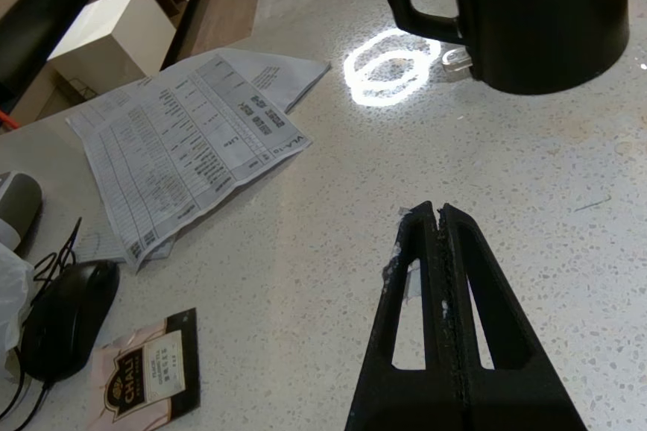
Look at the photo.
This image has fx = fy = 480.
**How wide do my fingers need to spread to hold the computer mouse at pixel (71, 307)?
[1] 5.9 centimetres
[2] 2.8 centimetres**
[1]

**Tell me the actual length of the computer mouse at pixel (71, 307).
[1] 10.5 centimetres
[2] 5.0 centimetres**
[1]

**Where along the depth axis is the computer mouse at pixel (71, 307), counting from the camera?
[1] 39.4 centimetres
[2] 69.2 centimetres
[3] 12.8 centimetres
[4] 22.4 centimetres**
[1]

